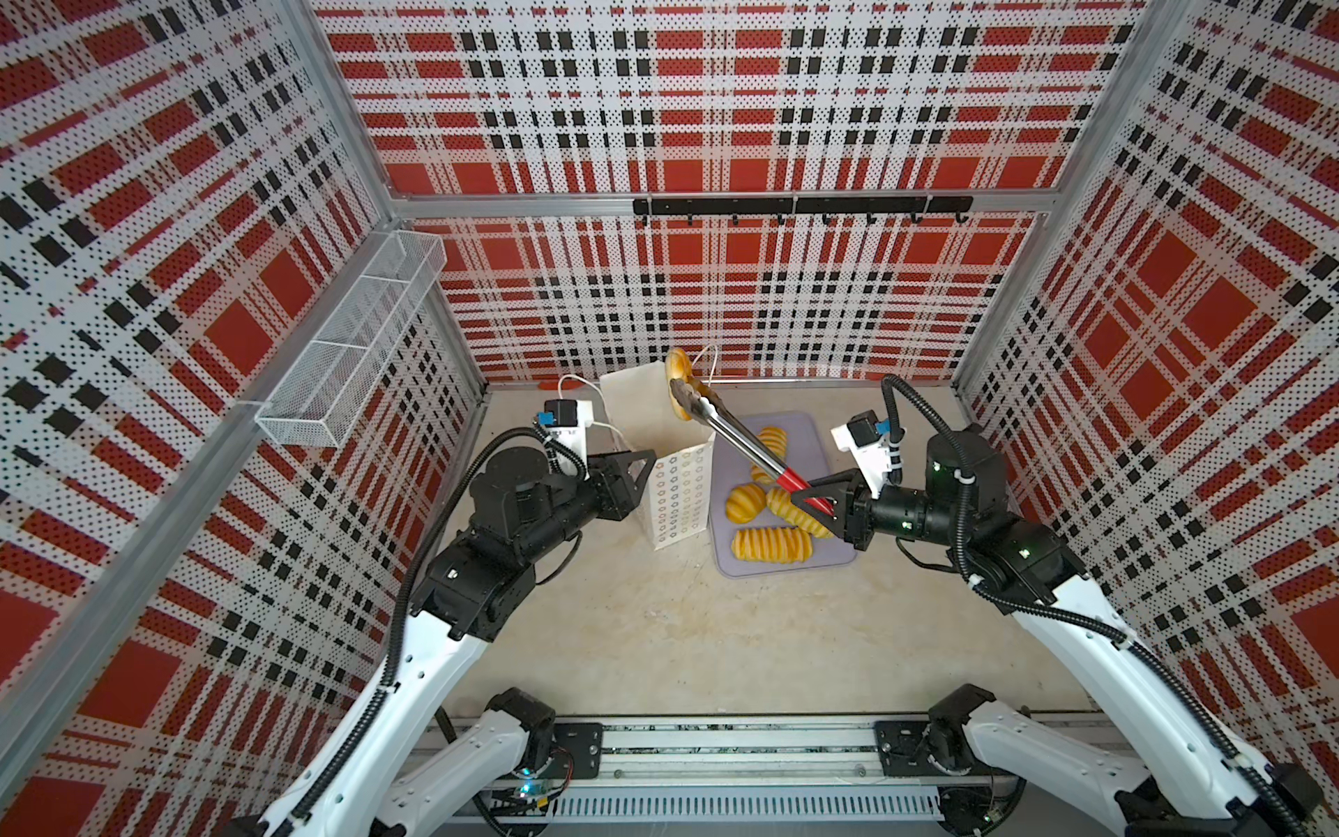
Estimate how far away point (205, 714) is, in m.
0.585
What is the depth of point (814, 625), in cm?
86.7
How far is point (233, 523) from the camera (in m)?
0.621
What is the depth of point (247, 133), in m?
0.648
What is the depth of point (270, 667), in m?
0.669
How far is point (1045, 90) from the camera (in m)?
0.792
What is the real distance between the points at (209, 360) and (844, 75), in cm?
92.8
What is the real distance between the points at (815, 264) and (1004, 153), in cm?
35.5
